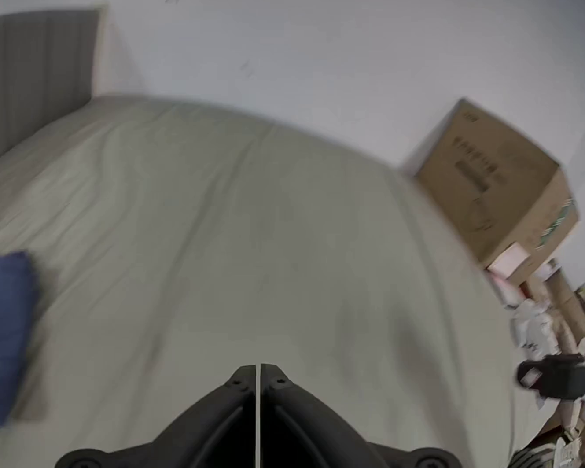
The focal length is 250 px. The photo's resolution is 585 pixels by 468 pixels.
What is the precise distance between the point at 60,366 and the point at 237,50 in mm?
1001

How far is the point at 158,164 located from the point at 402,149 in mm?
1095

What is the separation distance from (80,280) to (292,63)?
952mm

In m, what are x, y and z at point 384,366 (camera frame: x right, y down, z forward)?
(0.126, 0.168, 0.286)

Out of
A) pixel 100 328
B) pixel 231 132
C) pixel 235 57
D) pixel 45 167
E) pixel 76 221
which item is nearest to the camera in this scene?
pixel 100 328

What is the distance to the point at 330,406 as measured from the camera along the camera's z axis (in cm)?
21.8

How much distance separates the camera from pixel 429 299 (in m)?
0.446

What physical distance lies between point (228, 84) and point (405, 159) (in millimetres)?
869

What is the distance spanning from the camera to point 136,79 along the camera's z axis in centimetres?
72.3

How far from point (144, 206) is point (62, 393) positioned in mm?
257

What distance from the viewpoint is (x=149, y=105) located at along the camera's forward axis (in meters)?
0.587

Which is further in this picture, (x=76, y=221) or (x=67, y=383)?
(x=76, y=221)

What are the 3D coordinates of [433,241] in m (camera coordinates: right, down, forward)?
(0.412, 0.013, 0.666)

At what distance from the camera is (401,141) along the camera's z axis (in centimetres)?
108.3

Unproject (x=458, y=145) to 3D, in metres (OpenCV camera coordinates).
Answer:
(0.758, -0.411, 0.949)

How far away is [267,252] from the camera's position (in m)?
0.342

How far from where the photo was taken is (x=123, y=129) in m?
0.439

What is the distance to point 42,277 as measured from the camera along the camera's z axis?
17.1cm

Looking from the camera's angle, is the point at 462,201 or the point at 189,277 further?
the point at 462,201

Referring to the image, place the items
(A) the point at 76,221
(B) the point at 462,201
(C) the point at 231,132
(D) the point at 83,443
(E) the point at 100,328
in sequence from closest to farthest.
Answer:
(D) the point at 83,443
(E) the point at 100,328
(A) the point at 76,221
(C) the point at 231,132
(B) the point at 462,201

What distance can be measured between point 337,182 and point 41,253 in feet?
2.014

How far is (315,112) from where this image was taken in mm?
959

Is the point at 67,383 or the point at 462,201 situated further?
the point at 462,201
